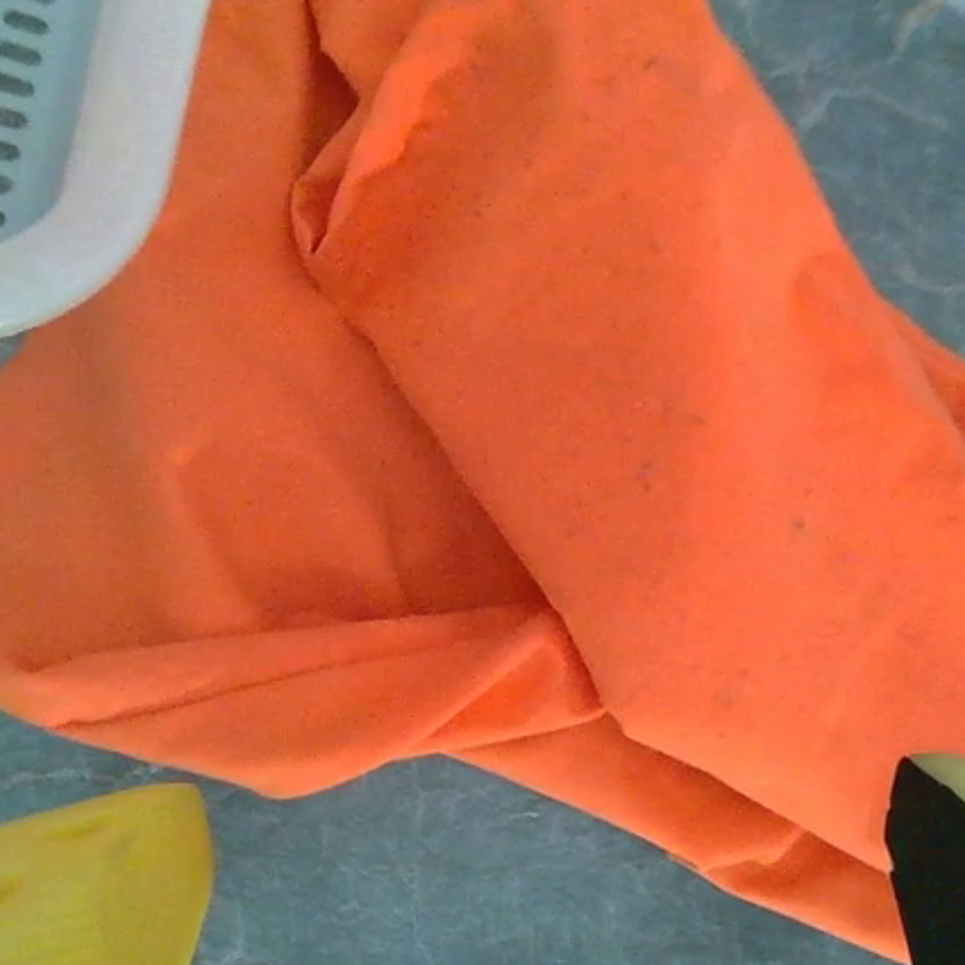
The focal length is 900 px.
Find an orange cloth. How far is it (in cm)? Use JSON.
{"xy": [496, 428], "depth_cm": 23.7}
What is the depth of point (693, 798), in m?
0.260
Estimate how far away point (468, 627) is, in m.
0.235
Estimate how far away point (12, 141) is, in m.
0.237
